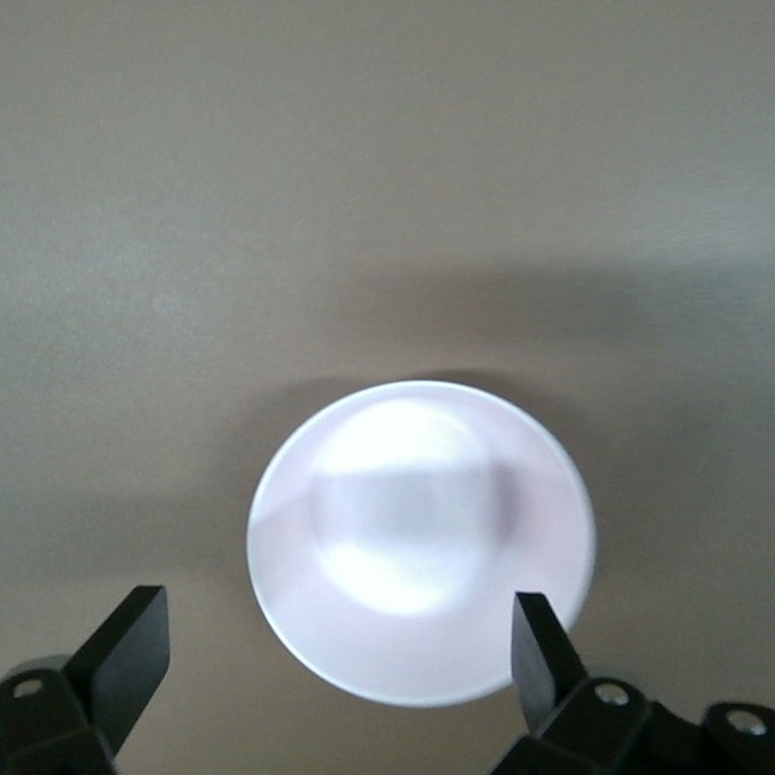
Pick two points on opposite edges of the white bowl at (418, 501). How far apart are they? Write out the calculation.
True size ≈ 11.7 cm
Edge pixels: (296, 654), (541, 427)
Apparent size = sqrt((541 - 296)^2 + (654 - 427)^2) = 334 px
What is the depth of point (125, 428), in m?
0.25
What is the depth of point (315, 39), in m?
0.23
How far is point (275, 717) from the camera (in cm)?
27.3
